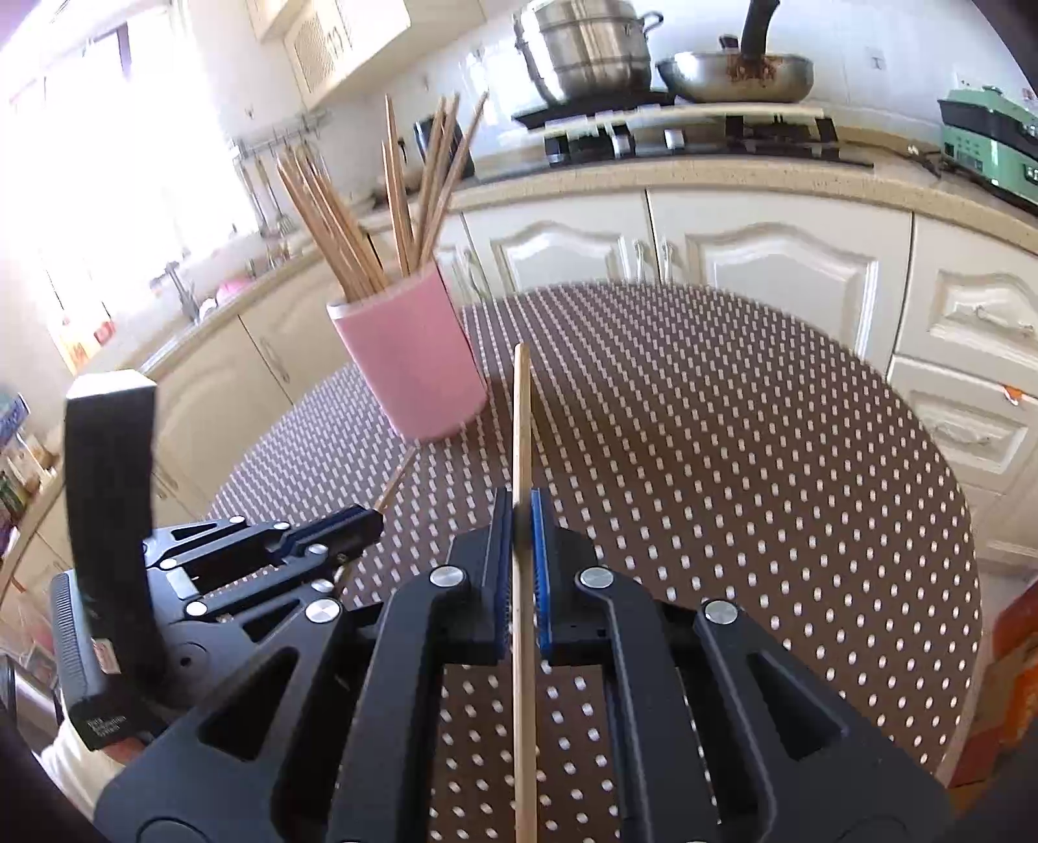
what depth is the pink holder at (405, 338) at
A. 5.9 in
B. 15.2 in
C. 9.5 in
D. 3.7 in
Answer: C. 9.5 in
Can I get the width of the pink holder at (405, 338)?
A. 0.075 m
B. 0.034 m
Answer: A. 0.075 m
